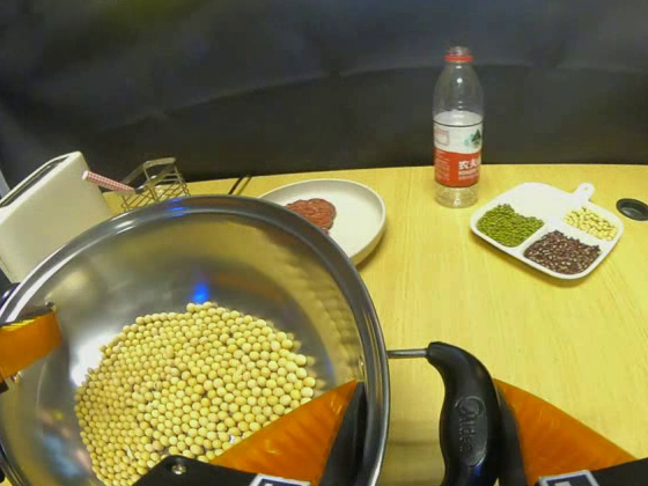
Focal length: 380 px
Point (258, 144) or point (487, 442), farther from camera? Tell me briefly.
point (258, 144)
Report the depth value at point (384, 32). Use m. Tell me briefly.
Its depth is about 0.439m.
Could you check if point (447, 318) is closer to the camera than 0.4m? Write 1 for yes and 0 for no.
1
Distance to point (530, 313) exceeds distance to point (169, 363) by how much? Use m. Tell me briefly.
Roughly 0.081m farther from the camera.
